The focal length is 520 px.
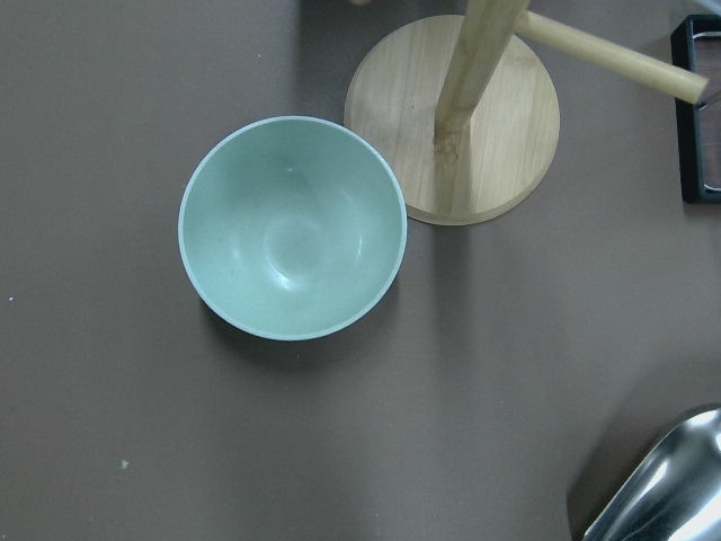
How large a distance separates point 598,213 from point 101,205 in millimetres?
349

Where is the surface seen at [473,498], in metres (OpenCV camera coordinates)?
(0.074, 0.151, 0.343)

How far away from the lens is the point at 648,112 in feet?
1.222

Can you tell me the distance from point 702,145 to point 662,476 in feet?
0.731

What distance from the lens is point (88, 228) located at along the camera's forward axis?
0.365 metres

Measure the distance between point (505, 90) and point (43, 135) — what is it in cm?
33.0

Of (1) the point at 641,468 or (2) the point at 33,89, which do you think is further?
(2) the point at 33,89

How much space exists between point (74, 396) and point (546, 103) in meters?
0.381

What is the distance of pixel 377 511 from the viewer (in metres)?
0.342

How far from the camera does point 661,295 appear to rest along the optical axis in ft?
1.172

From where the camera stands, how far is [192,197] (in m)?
0.310

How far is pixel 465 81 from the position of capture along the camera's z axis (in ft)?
0.937

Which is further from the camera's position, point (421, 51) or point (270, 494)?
point (421, 51)

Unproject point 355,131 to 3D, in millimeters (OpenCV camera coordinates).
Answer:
(-5, -96, 362)

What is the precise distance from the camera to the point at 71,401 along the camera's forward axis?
351 mm

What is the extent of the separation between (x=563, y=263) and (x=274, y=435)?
23.0 cm

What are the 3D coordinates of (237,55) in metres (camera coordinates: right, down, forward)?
(-0.091, -0.155, 0.378)

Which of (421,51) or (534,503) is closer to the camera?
(534,503)

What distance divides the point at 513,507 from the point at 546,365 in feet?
0.314

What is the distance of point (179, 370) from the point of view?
0.354m

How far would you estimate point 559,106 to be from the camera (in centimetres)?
37.3
